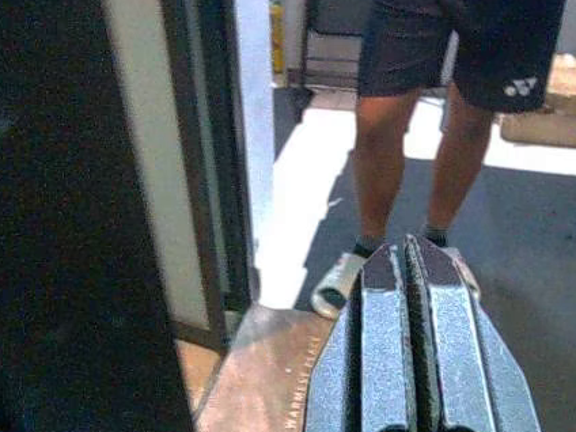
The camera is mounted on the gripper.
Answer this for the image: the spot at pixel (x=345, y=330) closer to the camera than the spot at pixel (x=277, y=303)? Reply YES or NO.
YES
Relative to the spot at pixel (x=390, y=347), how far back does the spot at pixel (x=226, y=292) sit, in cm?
approximately 118.5 cm
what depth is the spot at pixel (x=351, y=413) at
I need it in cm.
approximately 7.6 cm
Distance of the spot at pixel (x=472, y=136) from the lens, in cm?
approximately 116.3 cm
